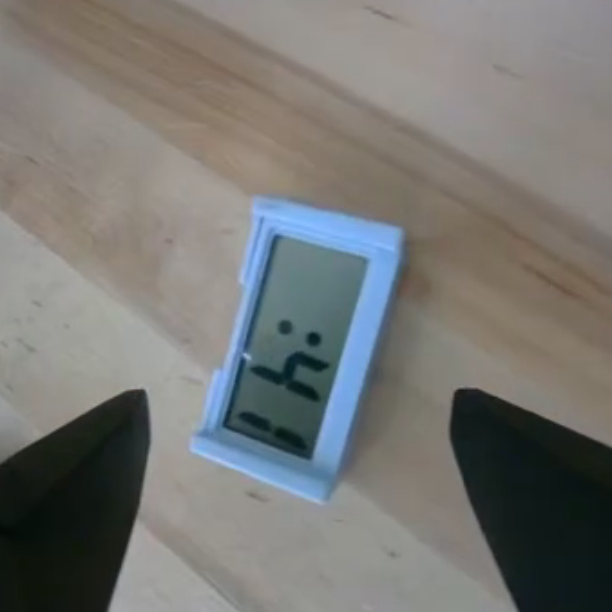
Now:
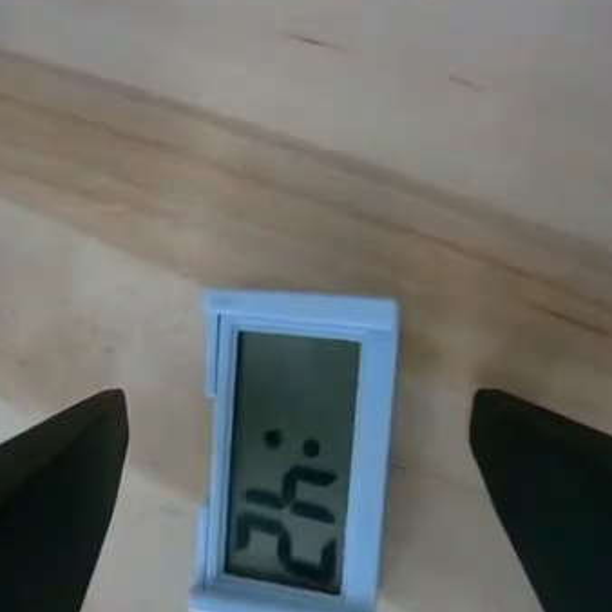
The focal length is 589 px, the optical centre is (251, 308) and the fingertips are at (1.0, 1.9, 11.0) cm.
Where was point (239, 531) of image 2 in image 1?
[242, 395]
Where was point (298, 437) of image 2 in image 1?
[305, 329]
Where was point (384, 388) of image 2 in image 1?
[380, 299]
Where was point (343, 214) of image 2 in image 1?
[377, 159]
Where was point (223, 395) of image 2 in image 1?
[252, 284]
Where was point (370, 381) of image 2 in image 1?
[369, 291]
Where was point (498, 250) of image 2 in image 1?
[498, 210]
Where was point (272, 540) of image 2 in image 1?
[266, 407]
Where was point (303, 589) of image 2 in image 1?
[282, 450]
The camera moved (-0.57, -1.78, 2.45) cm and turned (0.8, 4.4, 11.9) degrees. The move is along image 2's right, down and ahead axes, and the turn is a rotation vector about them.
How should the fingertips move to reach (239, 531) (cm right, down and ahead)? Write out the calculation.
In image 1: (242, 395)
Lens distortion: small
Without the rotation = (242, 395) rotated by (-0.8, -4.4, -11.9) degrees = (216, 408)
Disparity in y = 408 - 531 = -123 px
Pixels from centre = 408 - 308 = 100 px
Depth = (focal length * move down - pixels from centre * move ahead) / disparity = (589 * (-1.78) - 100 * 2.45) / (-123) = (-1048.42 - 245) / (-123) = -1293.42 / (-123) = 10.5 cm
Right of the camera = (x - centre x) * depth / focal length = (239 - 251) * 10.5 / 589 = -0.2 cm
Down from the camera = (y - centre y) * depth / focal length = (531 - 308) * 10.5 / 589 = 4.0 cm
From the fingertips = (right, down, depth) - fingertips = (-0.2, 4.0, 10.5) - (1.0, 1.9, 11.0) = (-1.2, 2.1, -0.5) cm
Between the fingers? no
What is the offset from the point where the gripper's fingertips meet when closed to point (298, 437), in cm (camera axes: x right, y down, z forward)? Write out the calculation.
In image 1: (305, 329)
Lens distortion: small
Without the rotation = (305, 329) rotated by (-0.8, -4.4, -11.9) degrees = (264, 330)
Disparity in y = 330 - 437 = -107 px
Pixels from centre = 330 - 308 = 22 px
Depth = (focal length * move down - pixels from centre * move ahead) / disparity = (589 * (-1.78) - 22 * 2.45) / (-107) = (-1048.42 - 53.9) / (-107) = -1102.32 / (-107) = 10.3 cm
Right of the camera = (x - centre x) * depth / focal length = (298 - 251) * 10.3 / 589 = 0.8 cm
Down from the camera = (y - centre y) * depth / focal length = (437 - 308) * 10.3 / 589 = 2.3 cm
From the fingertips = (right, down, depth) - fingertips = (0.8, 2.3, 10.3) - (1.0, 1.9, 11.0) = (-0.2, 0.4, -0.7) cm
Between the fingers? yes
